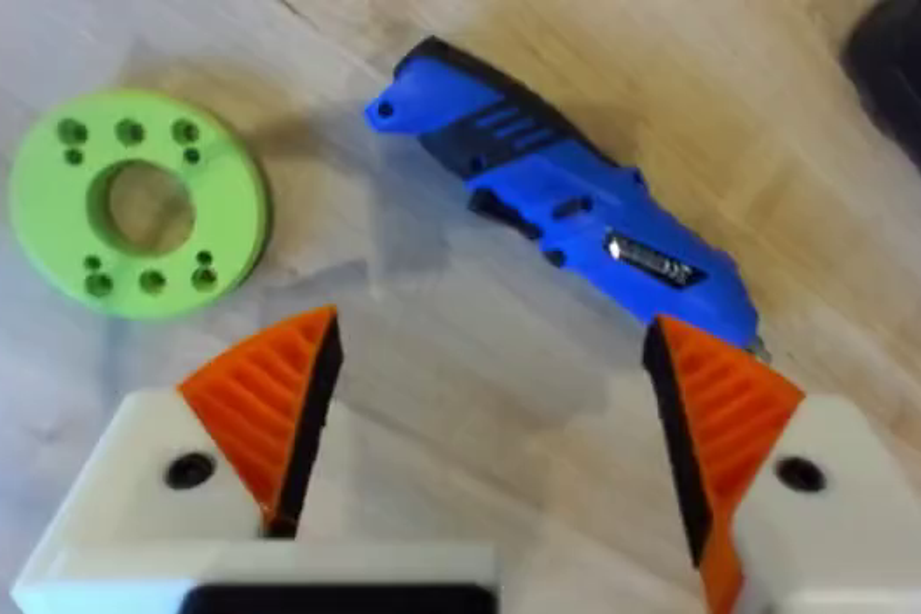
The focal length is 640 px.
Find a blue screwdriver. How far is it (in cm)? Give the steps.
Pixel: (564, 201)
Edge pixels: (394, 71), (758, 339)
Apparent span = √((758 - 394)² + (339 - 71)²) = 452 px
Actual span ≈ 20.1 cm
Distance from the camera = focal length · actual span / apparent span = 640 · 20.1 / 452 = 28.5 cm
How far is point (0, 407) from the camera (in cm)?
26.9
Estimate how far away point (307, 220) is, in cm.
27.9
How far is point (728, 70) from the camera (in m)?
0.31
